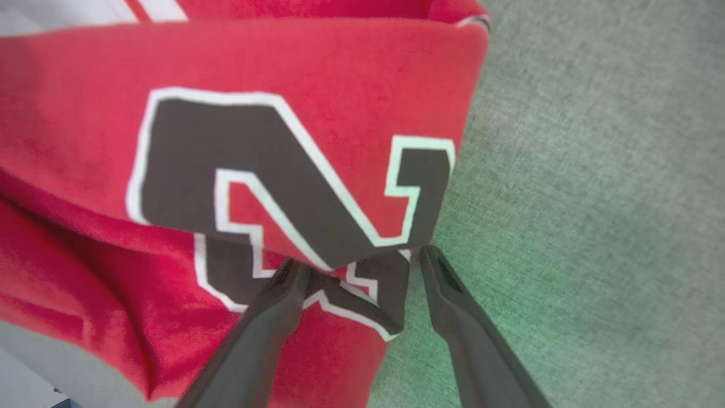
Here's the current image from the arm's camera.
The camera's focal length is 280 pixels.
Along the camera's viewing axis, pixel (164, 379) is 109 mm out.
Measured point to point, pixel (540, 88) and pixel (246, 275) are 114 mm apart.
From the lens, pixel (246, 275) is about 96 mm away.
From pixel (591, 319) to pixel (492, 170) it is 61 mm.
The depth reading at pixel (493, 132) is 88 mm.
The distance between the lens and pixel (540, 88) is 86 mm.
